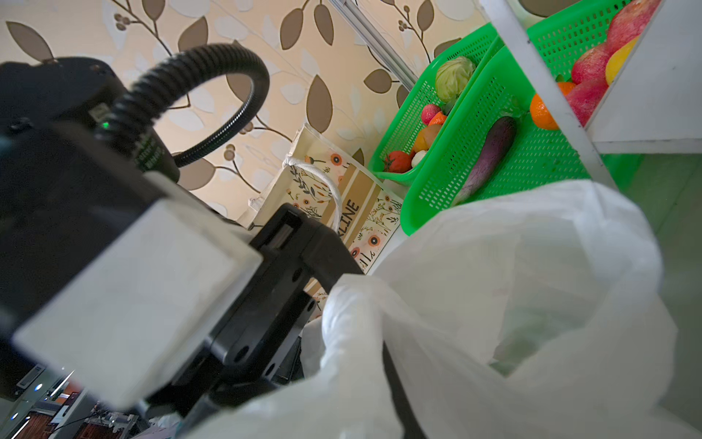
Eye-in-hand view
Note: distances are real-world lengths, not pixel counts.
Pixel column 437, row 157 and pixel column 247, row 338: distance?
As the crow flies, pixel column 437, row 157 to pixel column 247, row 338 is 401 mm.

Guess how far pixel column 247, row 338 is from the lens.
Pixel column 247, row 338 is at a depth of 111 mm.

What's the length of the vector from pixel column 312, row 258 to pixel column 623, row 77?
In the real scene, pixel column 312, row 258 and pixel column 623, row 77 are separated by 234 mm, point to point.

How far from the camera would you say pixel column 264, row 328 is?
Pixel column 264, row 328 has a depth from the camera of 120 mm.

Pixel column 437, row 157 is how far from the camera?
Pixel column 437, row 157 has a depth from the camera of 434 mm.

